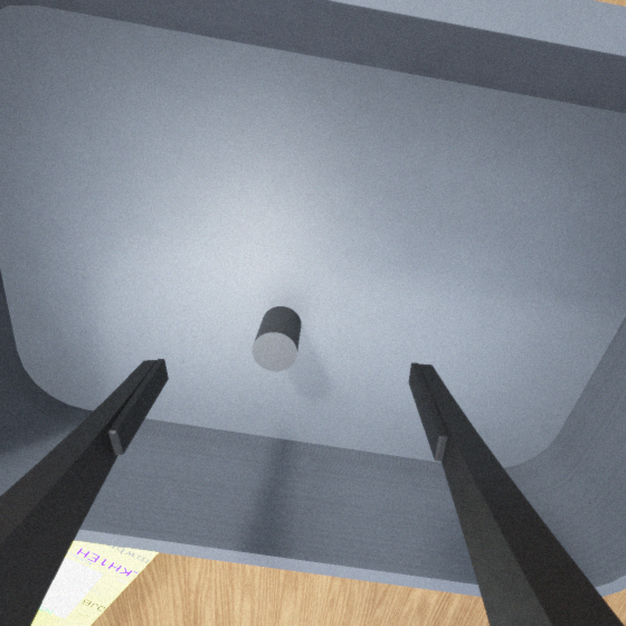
Query: Could you estimate how far the bin @ [342, 220] is from the camera?
Result: About 16 centimeters from the camera.
Query: In the wrist cam, what up/down offset separates the end effector's pointing axis from pixel [396, 453]?
Result: Target offset 9 centimeters down.
Query: if the hand moves 1.4 centimeters straight ahead, does it still fall short of the cap @ [277, 339]
Answer yes or no.
Result: yes
Query: Is the gripper lined up with the bin @ [342, 220] to within 2 centimeters? Answer yes or no.
Result: no
Query: Lining up with pixel [216, 448] — what's the left/right and up/down move for the gripper?
Result: The offset is 4 centimeters left and 8 centimeters down.
